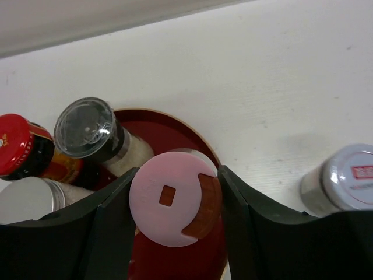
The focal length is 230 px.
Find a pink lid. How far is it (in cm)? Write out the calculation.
Location: (169, 195)
Endpoints: (156, 242), (181, 152)
Size in the image = sqrt((181 - 156)^2 + (242 - 152)^2) = 93 px
Real size ≈ 4.4 cm
Depth = focal length * real size / size in the image = 230 * 4.4 / 93 = 10.9 cm
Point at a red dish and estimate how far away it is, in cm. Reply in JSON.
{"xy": [175, 119], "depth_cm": 32.4}
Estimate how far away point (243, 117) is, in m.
0.335
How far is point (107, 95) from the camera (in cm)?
39.5
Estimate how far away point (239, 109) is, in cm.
34.1
